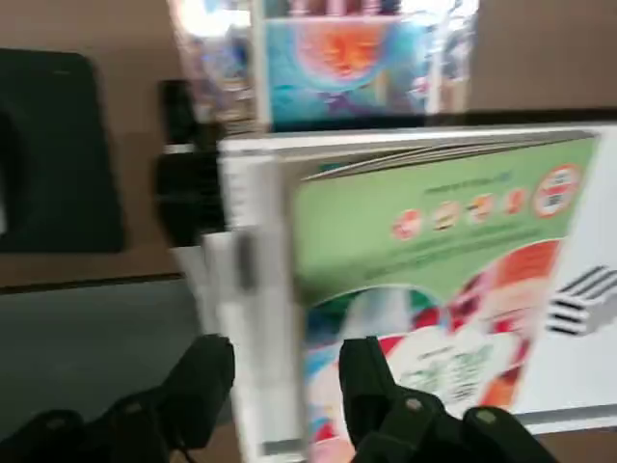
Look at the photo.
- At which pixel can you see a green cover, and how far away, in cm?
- <443, 260>, 19.3 centimeters
